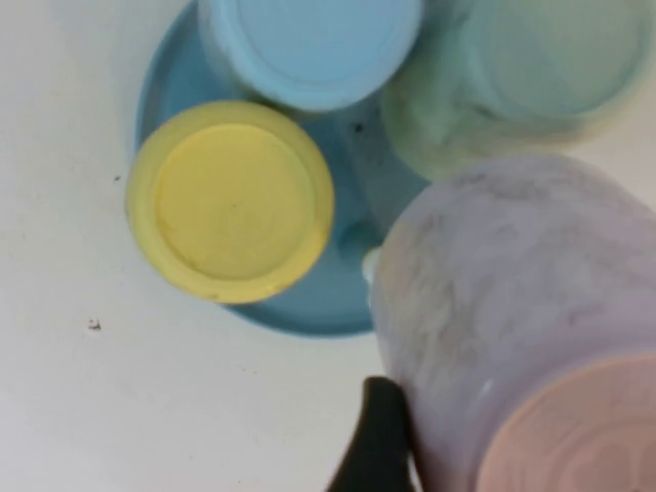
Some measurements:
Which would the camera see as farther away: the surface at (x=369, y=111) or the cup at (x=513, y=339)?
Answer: The surface at (x=369, y=111), by depth.
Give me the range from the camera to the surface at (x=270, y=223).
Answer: That's 7.3 inches.
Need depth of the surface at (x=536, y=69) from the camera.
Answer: 7.4 inches from the camera.
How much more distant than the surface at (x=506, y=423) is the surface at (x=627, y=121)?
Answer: Roughly 9.6 inches farther from the camera.
